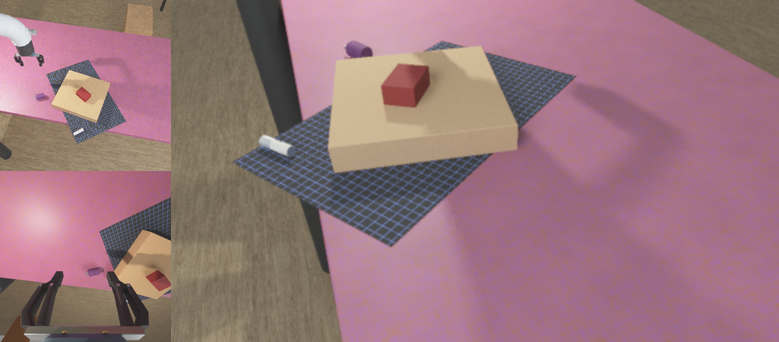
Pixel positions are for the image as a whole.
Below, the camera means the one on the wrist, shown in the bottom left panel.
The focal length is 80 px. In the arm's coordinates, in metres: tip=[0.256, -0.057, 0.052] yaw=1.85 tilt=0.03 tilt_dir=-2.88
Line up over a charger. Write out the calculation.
Charger: at (92, 272)
Where the gripper would land: (85, 246)
Offset right in the picture ≈ 0.029 m
Offset up in the picture ≈ -0.095 m
Picture right, in the arm's axes = (cos(yaw), sin(yaw)) = (cos(1.85), sin(1.85)) = (-0.276, 0.961)
Picture up, in the arm's axes = (-sin(yaw), cos(yaw)) = (-0.961, -0.276)
Move = offset right × picture right + offset up × picture up = 0.029 × (-0.276, 0.961) + (-0.095) × (-0.961, -0.276) = (0.083, 0.054) m
Target = tip + move = (0.256, -0.057) + (0.083, 0.054) = (0.339, -0.003) m
Distance to move = √(0.083² + 0.054²) = 0.099 m
Lined up to begin with (within 0.02 m)? 0.099 ≥ 0.02, so no
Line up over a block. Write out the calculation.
Block: at (158, 280)
Where the gripper would land: (85, 246)
Offset right in the picture ≈ 0.239 m
Offset up in the picture ≈ -0.094 m
Picture right, in the arm's axes = (cos(yaw), sin(yaw)) = (cos(1.85), sin(1.85)) = (-0.276, 0.961)
Picture up, in the arm's axes = (-sin(yaw), cos(yaw)) = (-0.961, -0.276)
Move = offset right × picture right + offset up × picture up = 0.239 × (-0.276, 0.961) + (-0.094) × (-0.961, -0.276) = (0.024, 0.256) m
Target = tip + move = (0.256, -0.057) + (0.024, 0.256) = (0.280, 0.199) m
Distance to move = √(0.024² + 0.256²) = 0.257 m
Lined up to begin with (within 0.02 m)? 0.257 ≥ 0.02, so no
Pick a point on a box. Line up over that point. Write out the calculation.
Box: at (145, 263)
Where the gripper would land: (85, 246)
Offset right in the picture ≈ 0.198 m
Offset up in the picture ≈ -0.044 m
Picture right, in the arm's axes = (cos(yaw), sin(yaw)) = (cos(1.85), sin(1.85)) = (-0.276, 0.961)
Picture up, in the arm's axes = (-sin(yaw), cos(yaw)) = (-0.961, -0.276)
Move = offset right × picture right + offset up × picture up = 0.198 × (-0.276, 0.961) + (-0.044) × (-0.961, -0.276) = (-0.012, 0.202) m
Target = tip + move = (0.256, -0.057) + (-0.012, 0.202) = (0.244, 0.145) m
Distance to move = √((-0.012)² + 0.202²) = 0.202 m
Lined up to begin with (within 0.02 m)? 0.202 ≥ 0.02, so no
